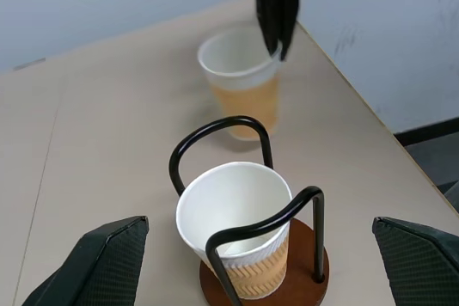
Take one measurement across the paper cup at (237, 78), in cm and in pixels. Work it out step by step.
Actual size ≈ 6.6 cm
Endpoints: (207, 77), (277, 81)
Size in pixels = √((277 - 207)² + (81 - 77)²) = 70 px
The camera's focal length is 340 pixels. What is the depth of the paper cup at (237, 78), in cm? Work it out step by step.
Distance = focal length × actual size / size in pixels = 340 × 6.6 / 70 = 32.1 cm
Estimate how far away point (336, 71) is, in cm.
42.7
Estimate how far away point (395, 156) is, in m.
0.33
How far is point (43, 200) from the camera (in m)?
0.39
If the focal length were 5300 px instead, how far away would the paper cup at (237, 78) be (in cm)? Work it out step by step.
Distance = focal length × actual size / size in pixels = 5300 × 6.6 / 70 = 499.7 cm
